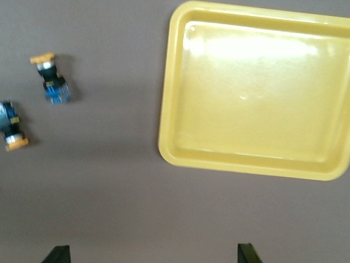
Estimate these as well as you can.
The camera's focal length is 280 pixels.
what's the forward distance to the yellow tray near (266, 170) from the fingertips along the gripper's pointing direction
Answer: ~33 centimetres
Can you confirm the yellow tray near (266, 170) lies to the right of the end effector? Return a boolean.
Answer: true
